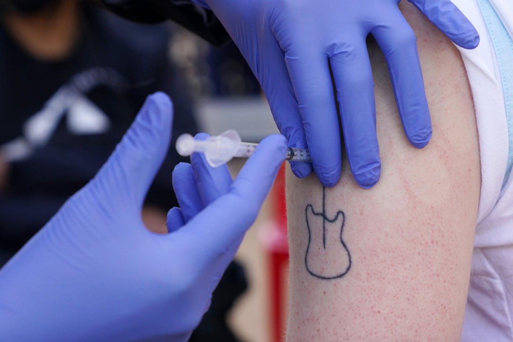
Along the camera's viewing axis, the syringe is 478mm out.
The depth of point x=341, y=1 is 494mm.
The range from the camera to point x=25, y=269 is 453mm.
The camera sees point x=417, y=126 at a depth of 471mm.
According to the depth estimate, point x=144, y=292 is 444mm from the camera.
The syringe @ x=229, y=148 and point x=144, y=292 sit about 89mm from each other.
